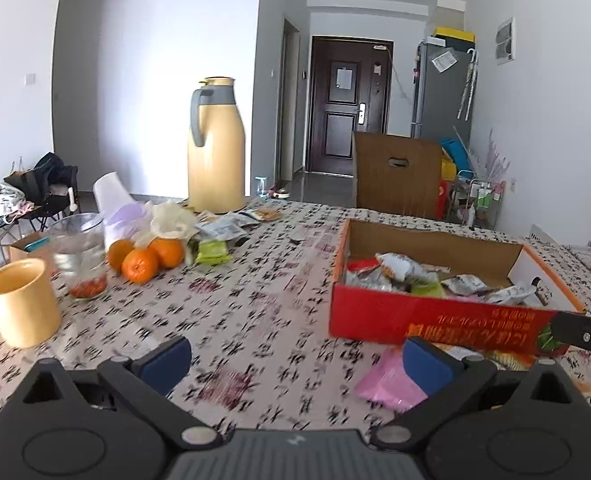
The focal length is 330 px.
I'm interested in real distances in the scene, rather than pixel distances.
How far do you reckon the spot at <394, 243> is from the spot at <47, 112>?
around 2.753 meters
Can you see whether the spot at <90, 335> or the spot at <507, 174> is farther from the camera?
the spot at <507, 174>
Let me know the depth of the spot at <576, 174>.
around 1.050 meters
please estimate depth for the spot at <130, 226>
around 0.504 meters
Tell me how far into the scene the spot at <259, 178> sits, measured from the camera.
around 3.022 meters
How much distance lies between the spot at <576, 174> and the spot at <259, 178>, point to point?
around 2.530 meters
